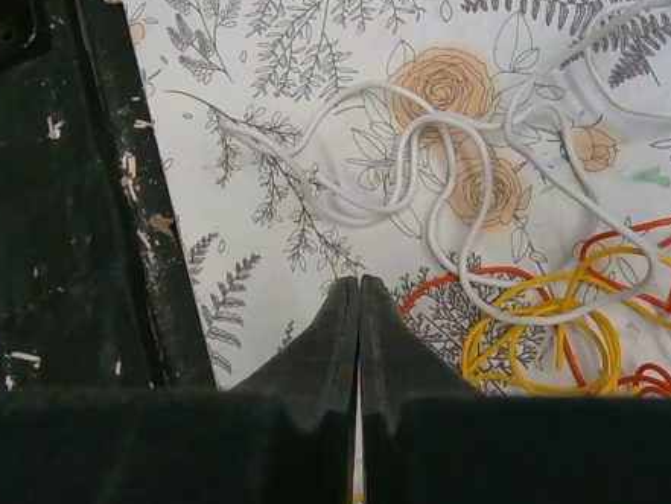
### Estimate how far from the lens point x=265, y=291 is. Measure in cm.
22.3 cm

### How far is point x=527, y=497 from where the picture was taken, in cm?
3.1 cm

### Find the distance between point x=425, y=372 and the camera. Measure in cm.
8.7 cm

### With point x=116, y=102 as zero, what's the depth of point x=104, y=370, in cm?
-3.7 cm

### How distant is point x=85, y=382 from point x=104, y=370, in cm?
0.9 cm

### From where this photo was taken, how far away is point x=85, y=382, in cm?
23.9 cm

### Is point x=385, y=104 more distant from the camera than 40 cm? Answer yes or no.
no

